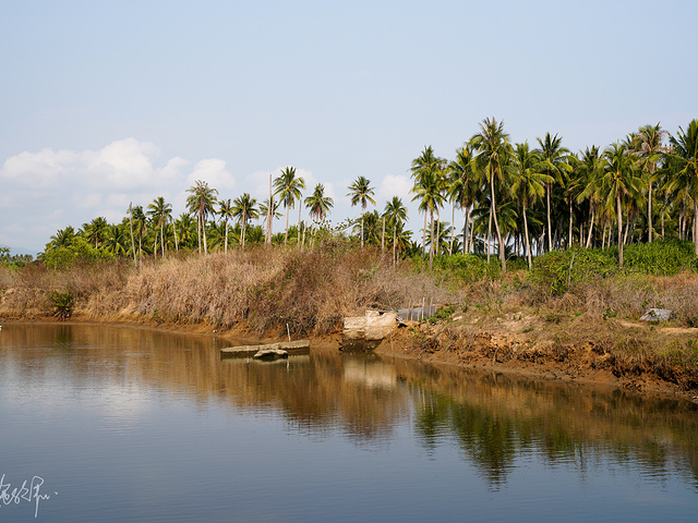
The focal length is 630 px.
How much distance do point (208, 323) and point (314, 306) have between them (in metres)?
12.0

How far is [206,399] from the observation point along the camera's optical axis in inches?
886

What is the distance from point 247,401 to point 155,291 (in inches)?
1251

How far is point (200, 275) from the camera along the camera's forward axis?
4801 cm

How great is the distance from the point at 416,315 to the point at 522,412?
47.5 ft

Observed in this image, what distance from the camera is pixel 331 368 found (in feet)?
97.8

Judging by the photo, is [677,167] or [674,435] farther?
[677,167]

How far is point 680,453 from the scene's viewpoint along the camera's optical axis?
15.2m

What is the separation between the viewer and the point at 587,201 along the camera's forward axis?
260 ft

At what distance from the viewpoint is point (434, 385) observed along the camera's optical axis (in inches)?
984

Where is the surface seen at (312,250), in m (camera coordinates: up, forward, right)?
(0.74, 41.40, -2.38)

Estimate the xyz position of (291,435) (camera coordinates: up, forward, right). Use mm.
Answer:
(-4803, 17535, -1579)

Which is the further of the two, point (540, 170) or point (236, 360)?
point (540, 170)

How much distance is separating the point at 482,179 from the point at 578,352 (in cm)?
4519

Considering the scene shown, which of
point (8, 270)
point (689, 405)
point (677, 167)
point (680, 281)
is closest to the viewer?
point (689, 405)

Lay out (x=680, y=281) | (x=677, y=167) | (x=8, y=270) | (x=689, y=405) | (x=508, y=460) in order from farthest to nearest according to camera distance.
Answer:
1. (x=8, y=270)
2. (x=677, y=167)
3. (x=680, y=281)
4. (x=689, y=405)
5. (x=508, y=460)

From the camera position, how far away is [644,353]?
22312mm

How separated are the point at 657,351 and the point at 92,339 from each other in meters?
36.0

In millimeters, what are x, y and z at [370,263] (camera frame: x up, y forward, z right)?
(-105, 39856, 1340)

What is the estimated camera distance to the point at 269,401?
22.2 meters

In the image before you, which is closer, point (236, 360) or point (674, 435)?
point (674, 435)

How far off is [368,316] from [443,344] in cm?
586

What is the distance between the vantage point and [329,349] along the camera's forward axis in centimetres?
3643
